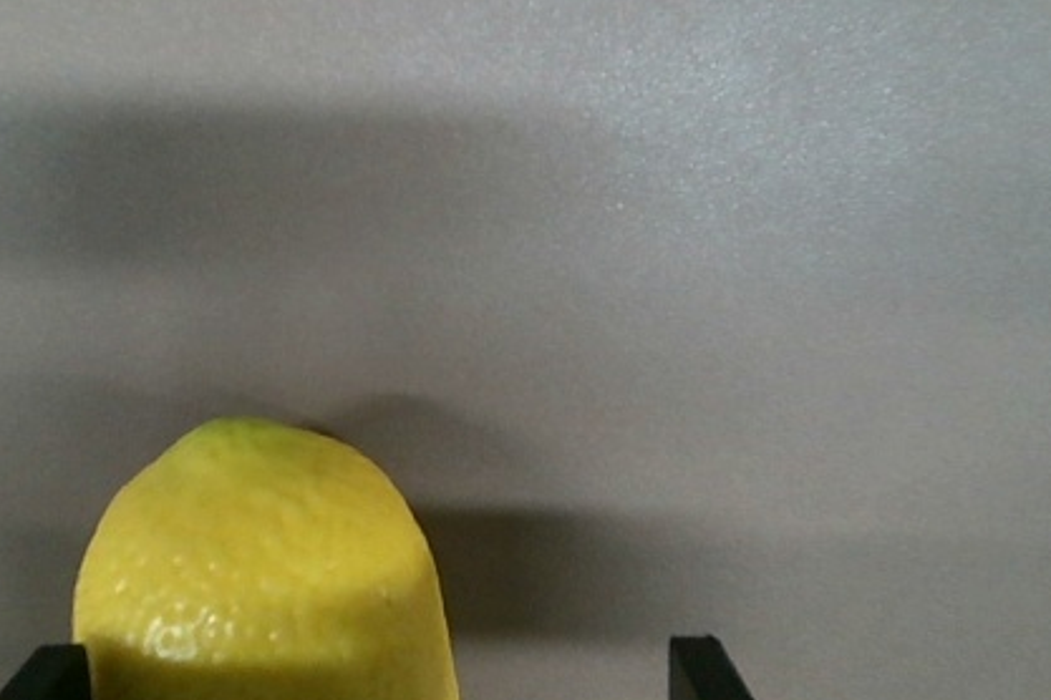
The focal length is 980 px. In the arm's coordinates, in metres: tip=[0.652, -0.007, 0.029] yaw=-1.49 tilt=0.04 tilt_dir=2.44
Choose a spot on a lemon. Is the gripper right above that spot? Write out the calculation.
Lemon: at (270, 663)
Going straight down, the gripper lands at: (385, 653)
Error right in the picture ≈ -0.015 m
Error up in the picture ≈ 0.008 m
Picture right, in the arm's axes = (cos(yaw), sin(yaw)) = (cos(-1.49), sin(-1.49)) = (0.081, -0.997)
Picture up, in the arm's axes = (-sin(yaw), cos(yaw)) = (0.997, 0.081)
Move = error right × picture right + error up × picture up = -0.015 × (0.081, -0.997) + 0.008 × (0.997, 0.081) = (0.007, 0.016) m
New position = tip + move = (0.652, -0.007) + (0.007, 0.016) = (0.659, 0.009) m
Distance to move = √(0.007² + 0.016²) = 0.017 m
Lined up (within 0.02 m)? 0.017 < 0.02, so yes
